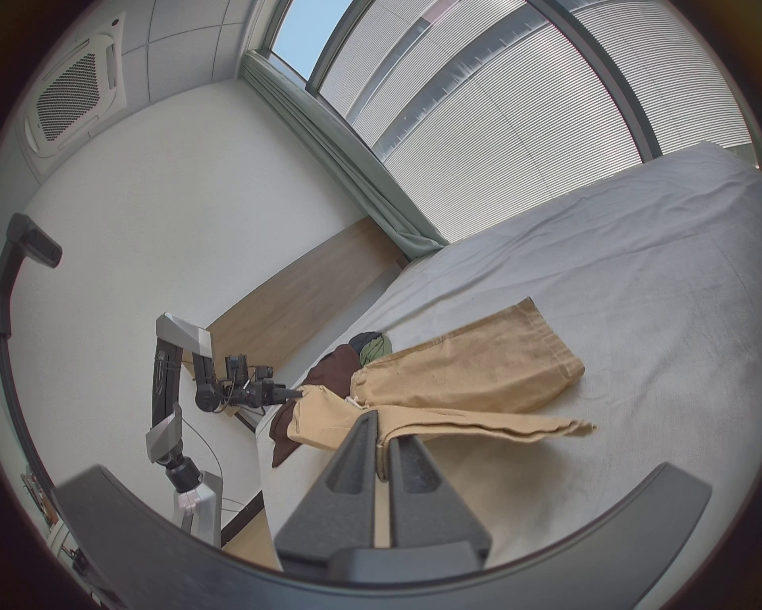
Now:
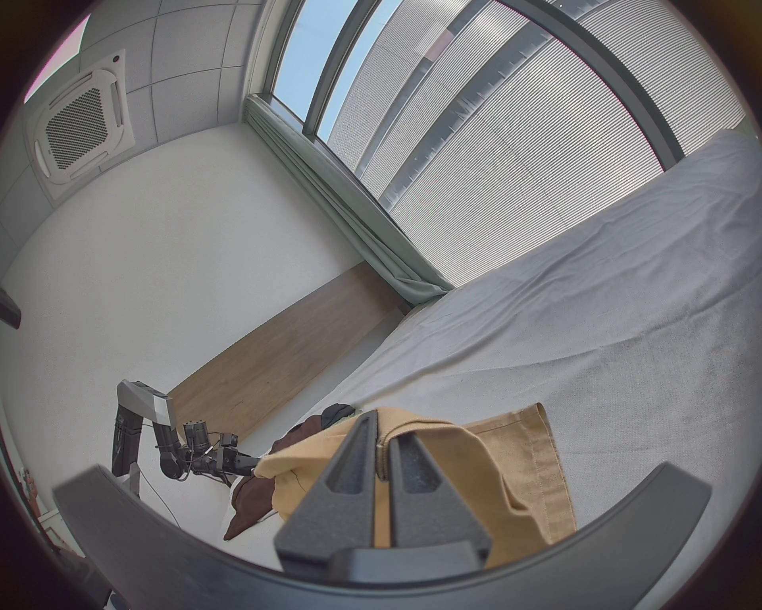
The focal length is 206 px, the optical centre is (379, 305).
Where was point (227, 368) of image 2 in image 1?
[245, 316]
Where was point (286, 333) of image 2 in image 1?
[299, 281]
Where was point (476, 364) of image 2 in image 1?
[481, 288]
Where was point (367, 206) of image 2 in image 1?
[372, 164]
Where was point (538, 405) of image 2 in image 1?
[529, 298]
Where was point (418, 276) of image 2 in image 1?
[418, 231]
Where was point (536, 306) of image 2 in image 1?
[524, 251]
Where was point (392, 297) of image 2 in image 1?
[392, 251]
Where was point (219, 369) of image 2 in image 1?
[237, 318]
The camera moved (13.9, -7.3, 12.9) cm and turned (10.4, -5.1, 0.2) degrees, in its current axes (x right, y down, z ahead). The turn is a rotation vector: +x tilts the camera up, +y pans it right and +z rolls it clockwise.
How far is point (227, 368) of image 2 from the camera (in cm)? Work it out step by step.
Same point in image 1: (245, 316)
Lens distortion: too large to triangulate
Depth: about 81.8 cm
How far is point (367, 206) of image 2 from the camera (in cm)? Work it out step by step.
Same point in image 1: (372, 164)
Lens distortion: too large to triangulate
Depth: about 115.4 cm
